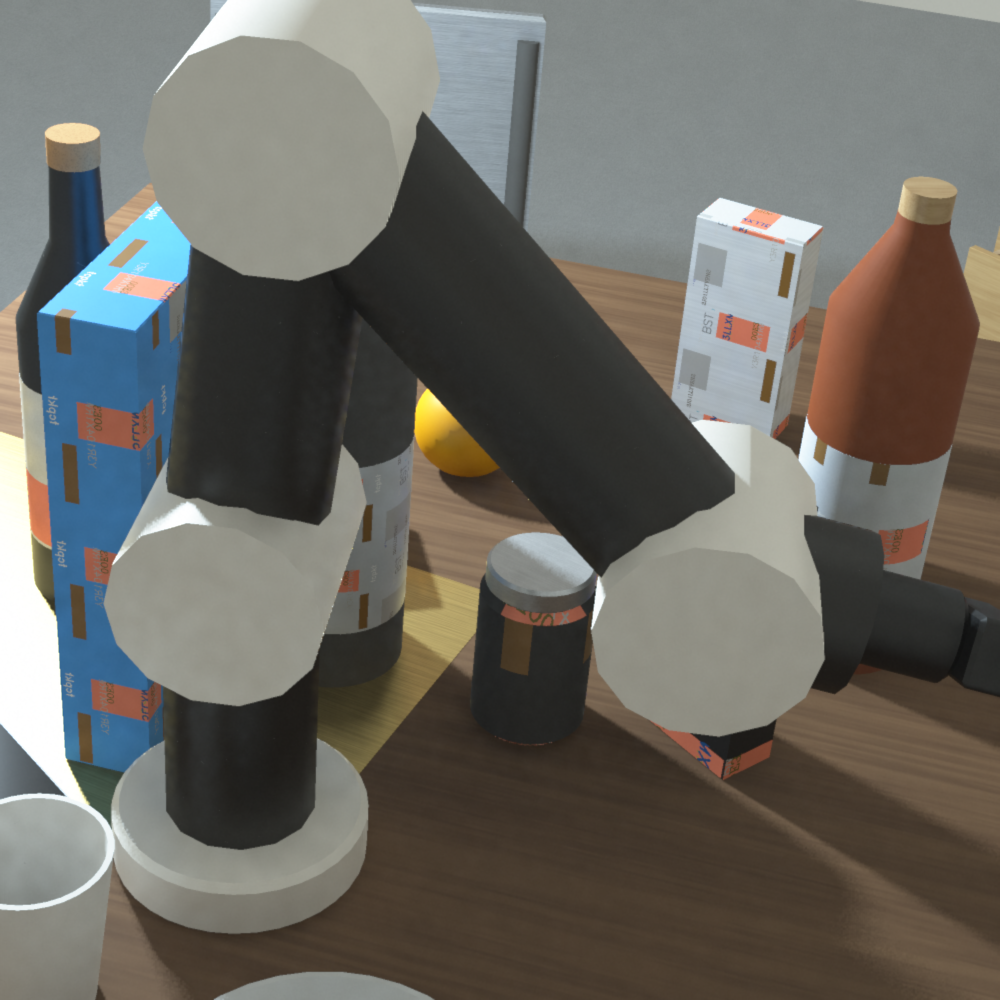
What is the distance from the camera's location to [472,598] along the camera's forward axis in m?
1.23

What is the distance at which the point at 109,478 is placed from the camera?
958 millimetres

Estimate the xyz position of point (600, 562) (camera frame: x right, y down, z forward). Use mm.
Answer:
(45, 28, 850)

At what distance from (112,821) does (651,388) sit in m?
0.38

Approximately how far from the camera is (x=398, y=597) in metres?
1.14

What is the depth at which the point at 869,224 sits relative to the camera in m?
4.02

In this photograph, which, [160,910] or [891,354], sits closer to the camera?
[160,910]

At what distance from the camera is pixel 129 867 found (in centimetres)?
97.0

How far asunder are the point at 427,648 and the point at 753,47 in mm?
4026

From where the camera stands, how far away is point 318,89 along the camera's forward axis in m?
0.73

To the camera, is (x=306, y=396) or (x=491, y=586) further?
(x=491, y=586)

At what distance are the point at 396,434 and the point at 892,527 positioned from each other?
305 mm

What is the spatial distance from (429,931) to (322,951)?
5.7cm

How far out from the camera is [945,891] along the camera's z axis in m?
1.03

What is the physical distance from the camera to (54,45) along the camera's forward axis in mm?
4560

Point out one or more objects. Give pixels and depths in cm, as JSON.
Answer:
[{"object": "box", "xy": [745, 316], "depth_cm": 138.0}]

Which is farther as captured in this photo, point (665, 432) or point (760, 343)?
point (760, 343)

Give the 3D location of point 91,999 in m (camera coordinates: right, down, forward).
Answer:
(-0.197, 0.241, 0.915)
